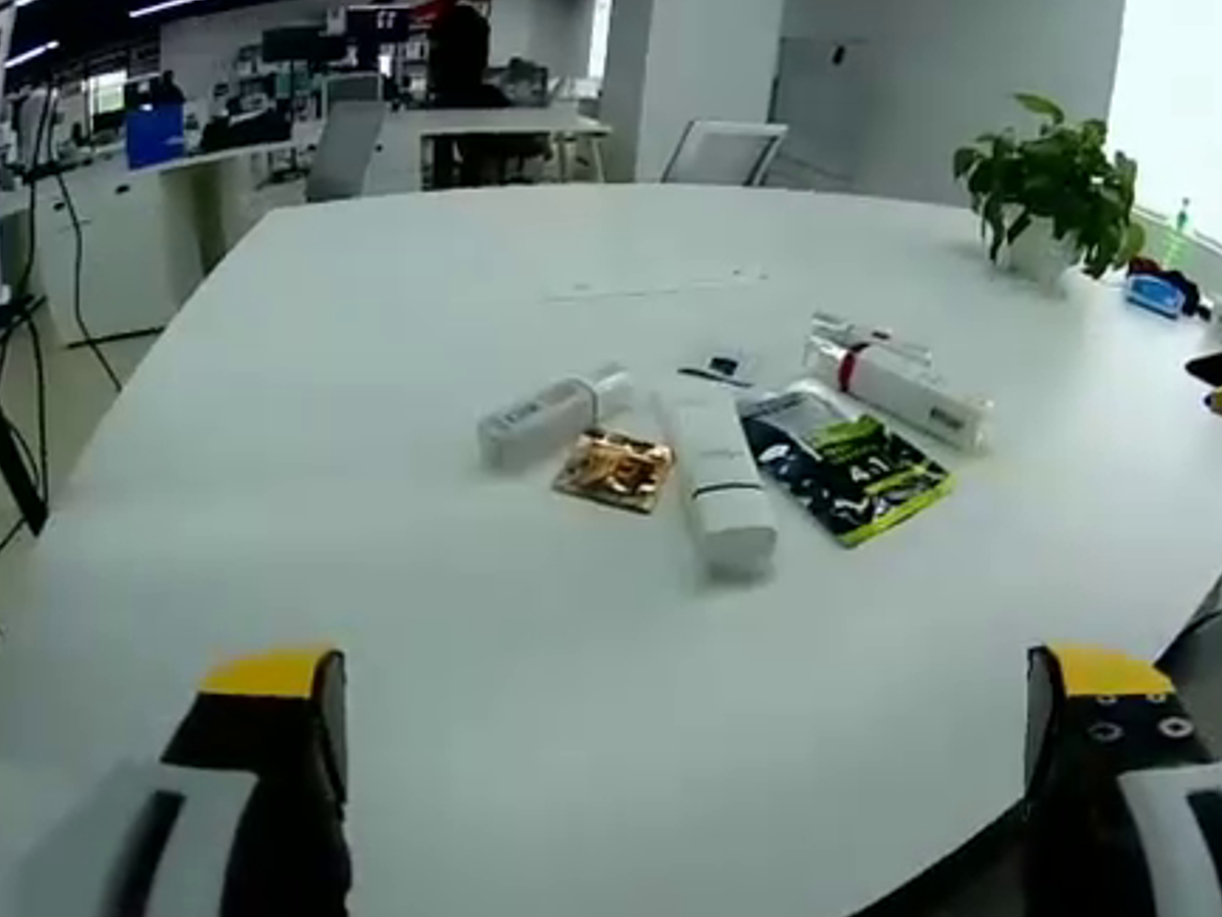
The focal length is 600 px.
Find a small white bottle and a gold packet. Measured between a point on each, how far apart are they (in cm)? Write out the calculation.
Small white bottle: pixel (540, 424), depth ≈ 36.7 cm
Gold packet: pixel (613, 472), depth ≈ 36.7 cm
Gap in the image plane ≈ 5.5 cm
Depth gap = 36.7 - 36.7 = 0.0 cm
Total distance = sqrt(gap in the image plane^2 + depth gap^2) = sqrt(5.5^2 + 0.0^2) = 5.5 cm
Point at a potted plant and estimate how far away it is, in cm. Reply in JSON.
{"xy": [1048, 193], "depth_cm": 83.6}
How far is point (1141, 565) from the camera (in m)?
0.320
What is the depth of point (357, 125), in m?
1.759
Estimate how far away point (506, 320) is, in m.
0.555
